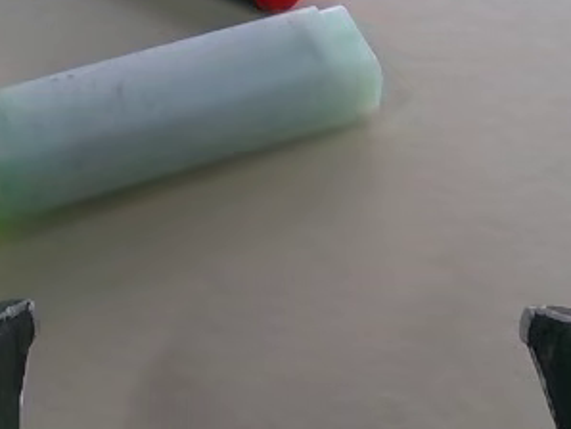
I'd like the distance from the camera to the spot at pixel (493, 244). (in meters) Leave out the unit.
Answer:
0.134
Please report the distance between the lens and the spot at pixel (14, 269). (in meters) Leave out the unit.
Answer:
0.136
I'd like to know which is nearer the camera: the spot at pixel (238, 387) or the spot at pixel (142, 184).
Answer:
spot at pixel (238, 387)
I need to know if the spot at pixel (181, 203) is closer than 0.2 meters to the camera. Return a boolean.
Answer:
true
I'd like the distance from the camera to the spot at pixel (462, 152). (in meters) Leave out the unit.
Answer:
0.147
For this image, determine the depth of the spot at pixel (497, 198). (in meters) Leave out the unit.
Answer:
0.140
